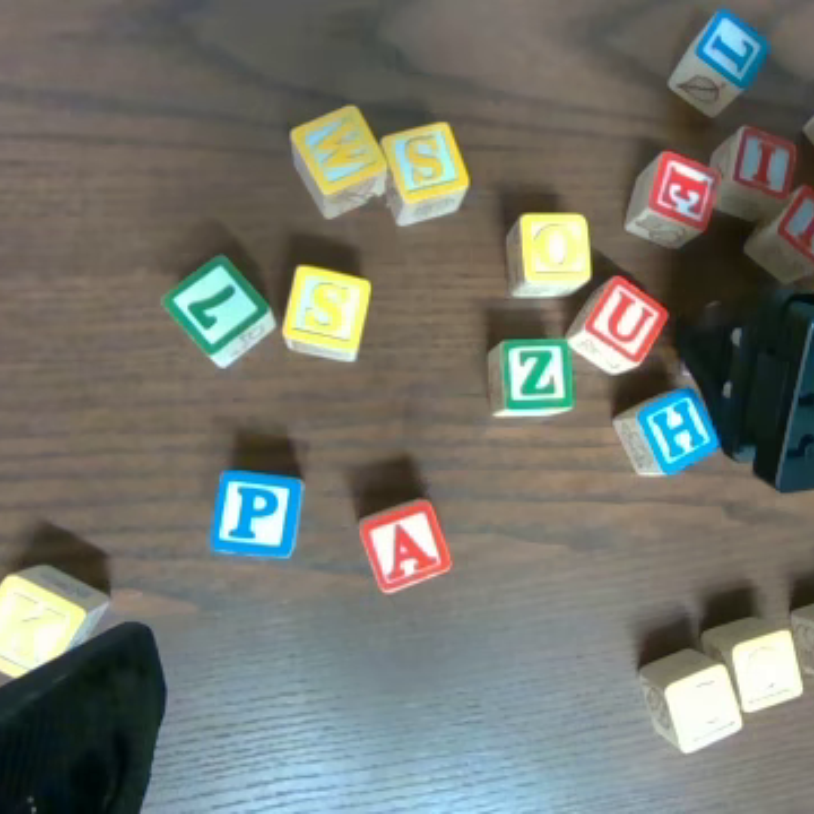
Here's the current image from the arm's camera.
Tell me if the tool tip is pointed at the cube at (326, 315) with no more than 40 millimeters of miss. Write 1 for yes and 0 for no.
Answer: 0
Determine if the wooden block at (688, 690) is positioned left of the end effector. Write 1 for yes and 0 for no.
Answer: 0
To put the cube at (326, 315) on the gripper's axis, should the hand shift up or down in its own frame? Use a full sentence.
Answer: In the tool frame, pointing straight at the cube at (326, 315) requires the gripper to move down.
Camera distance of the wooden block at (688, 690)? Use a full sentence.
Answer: The camera sees the wooden block at (688, 690) at a depth of 311 millimeters.
